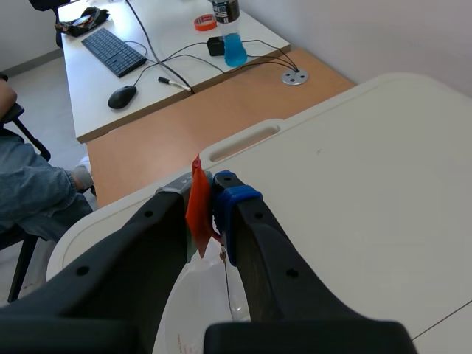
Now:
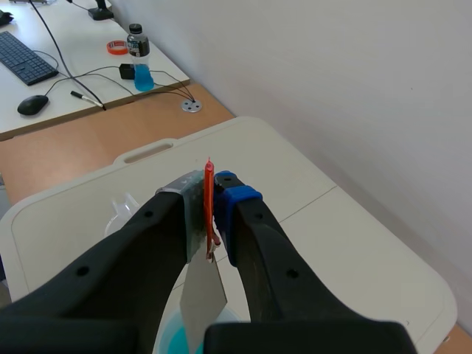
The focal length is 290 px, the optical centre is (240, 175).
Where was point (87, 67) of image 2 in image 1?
[174, 48]
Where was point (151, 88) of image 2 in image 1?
[244, 62]
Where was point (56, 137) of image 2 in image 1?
[144, 130]
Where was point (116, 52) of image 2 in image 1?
[203, 28]
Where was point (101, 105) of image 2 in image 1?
[189, 88]
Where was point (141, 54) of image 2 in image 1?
[229, 18]
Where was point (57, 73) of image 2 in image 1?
[145, 60]
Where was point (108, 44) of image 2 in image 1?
[196, 21]
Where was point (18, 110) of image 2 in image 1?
[109, 104]
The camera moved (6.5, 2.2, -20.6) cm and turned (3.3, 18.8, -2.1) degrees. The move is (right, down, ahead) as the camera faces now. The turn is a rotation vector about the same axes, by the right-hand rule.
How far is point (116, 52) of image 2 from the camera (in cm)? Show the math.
Same point in image 1: (203, 28)
Lens distortion: small
Corrected for the turn = (203, 28) rotated by (-3.3, -18.8, 2.1) degrees = (107, 32)
Parallax in y = 32 - 52 = -20 px
Pixels from centre = 32 - 175 = -143 px
Depth = (focal length * move down - pixels from centre * move ahead) / parallax = (290 * 2.2 - (-143) * (-20.6)) / (-20) = (638 - 2945.8) / (-20) = -2307.8 / (-20) = 115.4 cm
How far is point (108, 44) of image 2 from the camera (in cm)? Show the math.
Same point in image 1: (196, 21)
Lens distortion: small
Corrected for the turn = (196, 21) rotated by (-3.3, -18.8, 2.1) degrees = (99, 23)
Parallax in y = 23 - 44 = -21 px
Pixels from centre = 23 - 175 = -152 px
Depth = (focal length * move down - pixels from centre * move ahead) / parallax = (290 * 2.2 - (-152) * (-20.6)) / (-21) = (638 - 3131.2) / (-21) = -2493.2 / (-21) = 118.7 cm
